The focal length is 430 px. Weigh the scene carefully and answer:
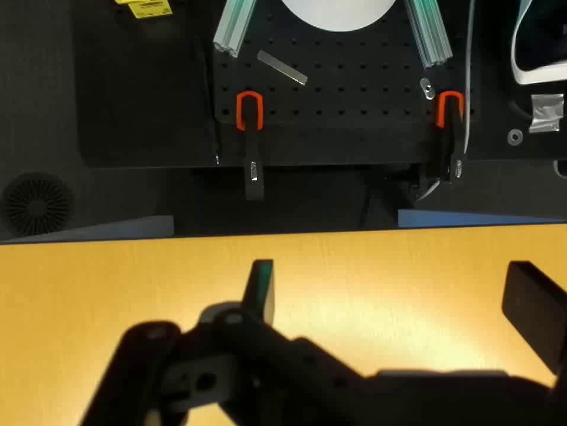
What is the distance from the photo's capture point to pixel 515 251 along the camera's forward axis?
0.501 m

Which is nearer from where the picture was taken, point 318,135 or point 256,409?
point 256,409

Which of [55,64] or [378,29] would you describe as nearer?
[378,29]

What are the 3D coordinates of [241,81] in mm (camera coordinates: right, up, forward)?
(-46, 146, 486)

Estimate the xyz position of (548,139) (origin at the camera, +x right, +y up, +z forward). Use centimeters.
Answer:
(31.7, 8.8, 50.0)

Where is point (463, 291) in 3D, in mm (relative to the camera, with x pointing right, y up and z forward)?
(213, -93, 500)

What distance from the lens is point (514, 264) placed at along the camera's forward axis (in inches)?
5.86

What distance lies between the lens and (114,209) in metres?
1.381

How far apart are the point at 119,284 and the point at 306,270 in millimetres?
207

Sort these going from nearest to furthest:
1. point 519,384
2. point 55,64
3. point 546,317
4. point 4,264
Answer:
point 519,384
point 546,317
point 4,264
point 55,64

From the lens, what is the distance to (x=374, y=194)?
4.510 feet

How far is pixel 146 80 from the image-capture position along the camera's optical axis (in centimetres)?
48.2

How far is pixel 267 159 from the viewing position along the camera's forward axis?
48.9 cm

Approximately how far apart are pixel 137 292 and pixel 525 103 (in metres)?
0.497

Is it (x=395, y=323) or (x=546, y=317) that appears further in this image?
(x=395, y=323)

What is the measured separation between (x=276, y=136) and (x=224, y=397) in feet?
1.300

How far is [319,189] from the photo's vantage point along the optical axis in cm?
136.9

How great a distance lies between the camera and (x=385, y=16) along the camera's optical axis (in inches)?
19.33

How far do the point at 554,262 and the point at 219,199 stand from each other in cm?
102.7

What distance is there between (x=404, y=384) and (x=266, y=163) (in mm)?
414

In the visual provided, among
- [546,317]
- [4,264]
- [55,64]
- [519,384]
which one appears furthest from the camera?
[55,64]

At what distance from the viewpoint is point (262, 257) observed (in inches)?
19.43

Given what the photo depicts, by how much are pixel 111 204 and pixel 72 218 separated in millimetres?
125
